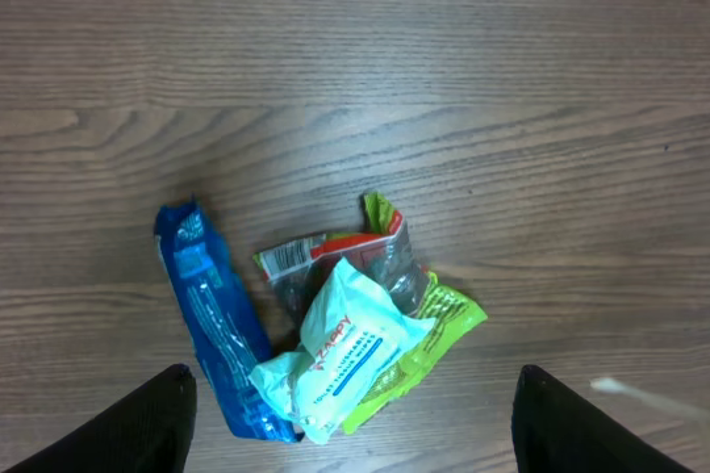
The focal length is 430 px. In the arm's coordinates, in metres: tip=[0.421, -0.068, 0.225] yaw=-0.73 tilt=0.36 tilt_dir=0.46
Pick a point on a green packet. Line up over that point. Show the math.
Green packet: at (296, 264)
Where the gripper would land: (305, 250)
Error right in the picture ~ -0.007 m
Error up in the picture ~ -0.010 m
Picture right, in the arm's axes = (cos(yaw), sin(yaw)) = (cos(-0.73), sin(-0.73)) = (0.745, -0.667)
Picture up, in the arm's axes = (-sin(yaw), cos(yaw)) = (0.667, 0.745)
Move = error right * picture right + error up * picture up = -0.007 * (0.745, -0.667) + (-0.010) * (0.667, 0.745) = (-0.012, -0.003) m
Target = tip + move = (0.421, -0.068) + (-0.012, -0.003) = (0.409, -0.071) m
Length of the move = sqrt((-0.012)**2 + (-0.003)**2) = 0.012 m
Lined up before the move (within 0.02 m)? 0.012 < 0.02, so yes
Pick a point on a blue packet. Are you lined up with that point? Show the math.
Blue packet: at (232, 343)
Where the gripper would land: (305, 250)
Error right in the picture ~ -0.050 m
Error up in the picture ~ -0.064 m
Picture right, in the arm's axes = (cos(yaw), sin(yaw)) = (cos(-0.73), sin(-0.73)) = (0.745, -0.667)
Picture up, in the arm's axes = (-sin(yaw), cos(yaw)) = (0.667, 0.745)
Move = error right * picture right + error up * picture up = -0.050 * (0.745, -0.667) + (-0.064) * (0.667, 0.745) = (-0.080, -0.014) m
Target = tip + move = (0.421, -0.068) + (-0.080, -0.014) = (0.341, -0.082) m
Length of the move = sqrt((-0.080)**2 + (-0.014)**2) = 0.081 m
Lined up (within 0.02 m)? 0.081 >= 0.02, so no
